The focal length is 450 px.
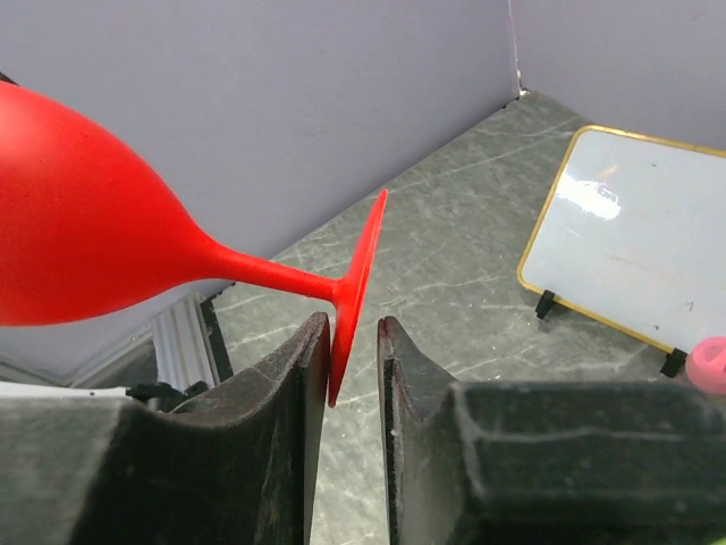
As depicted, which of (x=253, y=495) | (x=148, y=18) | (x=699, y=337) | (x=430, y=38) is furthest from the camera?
(x=430, y=38)

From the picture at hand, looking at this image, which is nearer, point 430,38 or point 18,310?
point 18,310

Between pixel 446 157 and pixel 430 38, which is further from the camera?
pixel 446 157

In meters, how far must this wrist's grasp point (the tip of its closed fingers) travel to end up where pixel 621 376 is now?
0.464

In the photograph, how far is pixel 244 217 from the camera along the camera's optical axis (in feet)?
2.504

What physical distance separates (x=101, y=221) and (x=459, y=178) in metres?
0.677

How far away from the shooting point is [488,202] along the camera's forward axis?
70.4 cm

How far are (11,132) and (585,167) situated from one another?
0.550 metres

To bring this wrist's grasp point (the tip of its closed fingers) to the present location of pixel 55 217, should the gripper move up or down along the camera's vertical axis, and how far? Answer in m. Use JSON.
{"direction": "up", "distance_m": 0.032}

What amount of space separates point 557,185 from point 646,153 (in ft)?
0.324

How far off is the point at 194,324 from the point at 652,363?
685mm

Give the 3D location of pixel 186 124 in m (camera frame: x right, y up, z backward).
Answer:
(-0.260, 0.204, -0.624)

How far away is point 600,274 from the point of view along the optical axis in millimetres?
521

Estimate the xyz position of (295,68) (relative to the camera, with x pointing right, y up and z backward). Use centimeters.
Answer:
(-11.0, 29.0, -64.2)

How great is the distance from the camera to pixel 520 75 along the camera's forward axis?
0.828 m

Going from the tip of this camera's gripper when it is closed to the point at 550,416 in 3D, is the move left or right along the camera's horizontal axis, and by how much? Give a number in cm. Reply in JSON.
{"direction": "right", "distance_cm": 1.6}

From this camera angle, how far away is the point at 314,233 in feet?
2.639

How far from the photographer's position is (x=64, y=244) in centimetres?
13.1

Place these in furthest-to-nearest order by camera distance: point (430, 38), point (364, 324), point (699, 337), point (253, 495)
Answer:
point (430, 38) > point (364, 324) > point (699, 337) > point (253, 495)

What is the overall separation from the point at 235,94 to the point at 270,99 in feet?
0.168

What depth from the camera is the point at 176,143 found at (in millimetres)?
634

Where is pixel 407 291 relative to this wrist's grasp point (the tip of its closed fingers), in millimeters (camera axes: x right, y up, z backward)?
(57, -16, -515)

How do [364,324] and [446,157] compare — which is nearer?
[364,324]

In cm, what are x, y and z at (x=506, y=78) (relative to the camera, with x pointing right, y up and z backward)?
(25.1, 35.4, -82.6)

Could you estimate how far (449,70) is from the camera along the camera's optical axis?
0.760 metres

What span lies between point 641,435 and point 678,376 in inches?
20.98

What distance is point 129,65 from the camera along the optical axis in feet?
1.797
